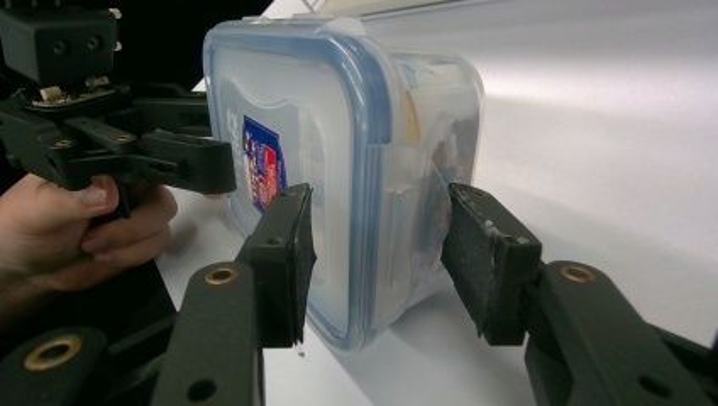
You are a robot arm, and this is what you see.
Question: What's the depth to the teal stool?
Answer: I don't see a teal stool.

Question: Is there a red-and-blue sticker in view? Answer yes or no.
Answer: yes

